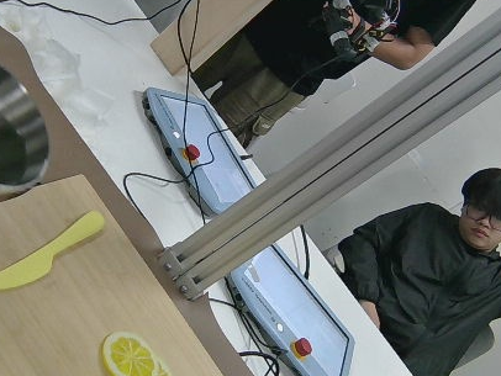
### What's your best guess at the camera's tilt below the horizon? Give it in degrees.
23°

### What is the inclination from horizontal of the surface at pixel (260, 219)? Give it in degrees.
89°

